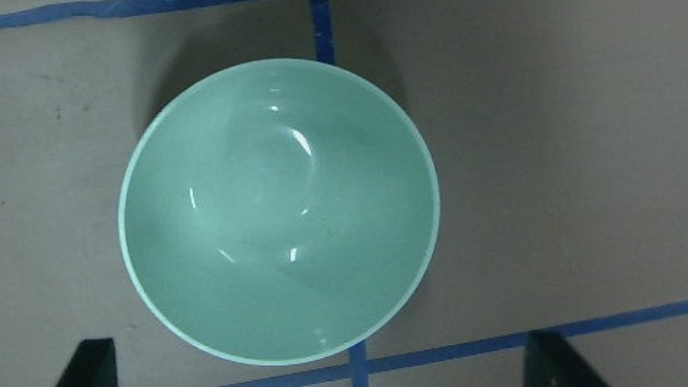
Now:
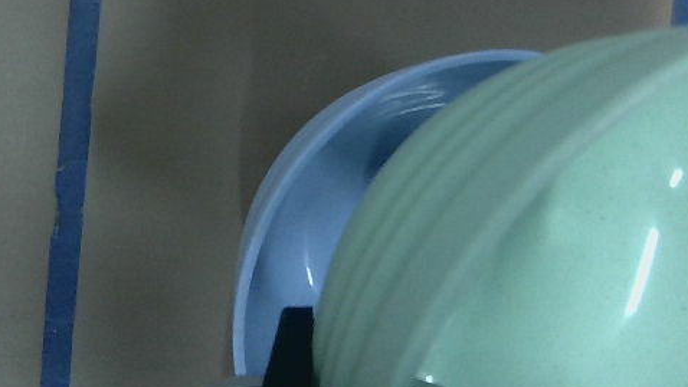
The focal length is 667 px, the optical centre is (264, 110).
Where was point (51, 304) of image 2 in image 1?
out of view
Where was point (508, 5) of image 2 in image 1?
out of view
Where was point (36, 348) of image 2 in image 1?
out of view
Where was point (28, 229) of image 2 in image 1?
out of view
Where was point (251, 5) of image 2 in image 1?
out of view
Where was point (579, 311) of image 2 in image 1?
out of view
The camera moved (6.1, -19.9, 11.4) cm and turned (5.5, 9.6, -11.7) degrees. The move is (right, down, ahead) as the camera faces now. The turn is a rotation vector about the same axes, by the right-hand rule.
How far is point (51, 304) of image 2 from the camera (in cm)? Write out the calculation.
Match in image 1: out of view, so can't triangulate
Depth by eye ≈ 23.5 cm
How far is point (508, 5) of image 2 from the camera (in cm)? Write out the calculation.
Match in image 1: out of view, so can't triangulate
Depth by eye ≈ 25.9 cm
